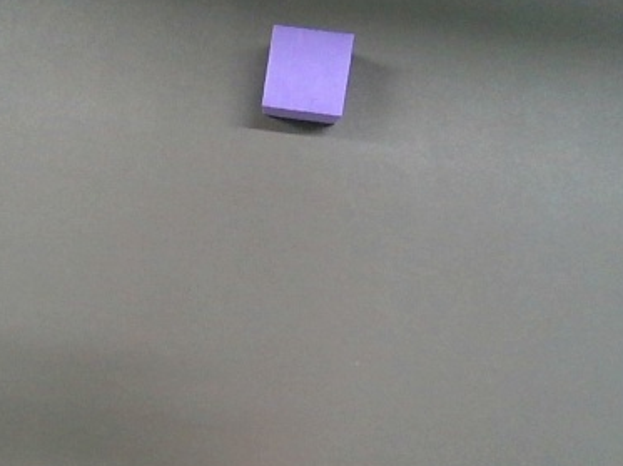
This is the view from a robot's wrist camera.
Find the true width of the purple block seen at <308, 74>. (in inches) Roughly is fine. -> 2 inches
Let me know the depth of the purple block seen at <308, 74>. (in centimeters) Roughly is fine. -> 48 centimeters
